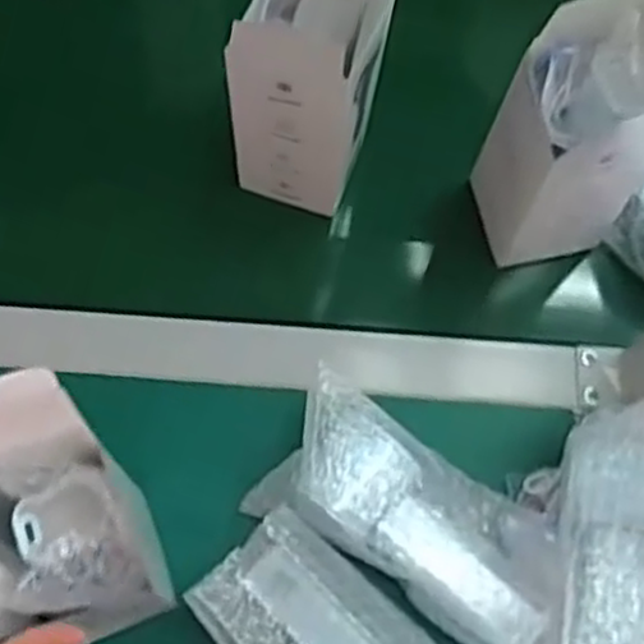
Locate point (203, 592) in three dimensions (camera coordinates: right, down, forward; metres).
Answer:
(-0.065, 0.145, 0.497)

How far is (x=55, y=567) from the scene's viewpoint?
0.37m

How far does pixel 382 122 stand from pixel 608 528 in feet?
1.77

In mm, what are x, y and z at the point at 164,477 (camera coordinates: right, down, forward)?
(-101, 98, 576)

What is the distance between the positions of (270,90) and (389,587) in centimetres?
28.9

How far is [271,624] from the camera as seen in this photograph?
49.7 cm

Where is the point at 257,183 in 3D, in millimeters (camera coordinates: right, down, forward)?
(-45, -97, 622)

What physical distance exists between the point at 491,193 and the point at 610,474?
195mm

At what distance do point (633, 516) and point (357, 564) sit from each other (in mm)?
149

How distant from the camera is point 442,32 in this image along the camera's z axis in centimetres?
88.9

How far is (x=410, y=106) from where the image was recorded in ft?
3.02

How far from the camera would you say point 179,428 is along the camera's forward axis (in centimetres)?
58.4

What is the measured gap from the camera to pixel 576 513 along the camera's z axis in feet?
1.65

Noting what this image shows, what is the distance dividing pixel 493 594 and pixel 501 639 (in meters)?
0.02

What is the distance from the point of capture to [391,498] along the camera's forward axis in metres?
0.51

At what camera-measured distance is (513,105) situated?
0.54 meters

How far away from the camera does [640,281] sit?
63.7cm
